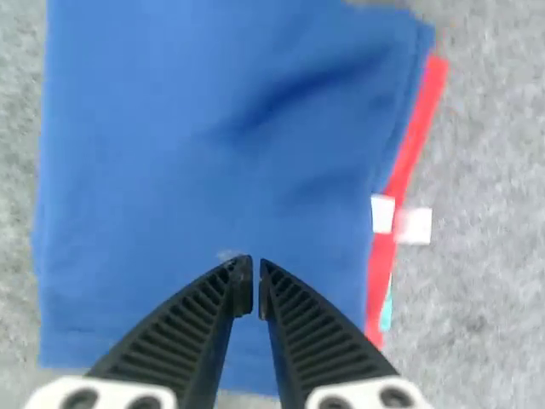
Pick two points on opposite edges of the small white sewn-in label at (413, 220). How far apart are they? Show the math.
Physical span ~ 2.1 cm
Endpoints: (413, 243), (414, 208)
Span in the image = sqrt((414 - 413)**2 + (243 - 208)**2) = 35 px
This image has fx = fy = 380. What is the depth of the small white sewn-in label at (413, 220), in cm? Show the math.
Depth = focal length * physical span / span in the image = 380 * 2.1 / 35 = 22.8 cm
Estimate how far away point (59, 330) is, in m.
0.177
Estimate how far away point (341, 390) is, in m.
0.073
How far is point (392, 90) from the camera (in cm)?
18.7
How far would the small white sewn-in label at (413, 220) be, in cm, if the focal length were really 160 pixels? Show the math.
Depth = focal length * physical span / span in the image = 160 * 2.1 / 35 = 9.6 cm
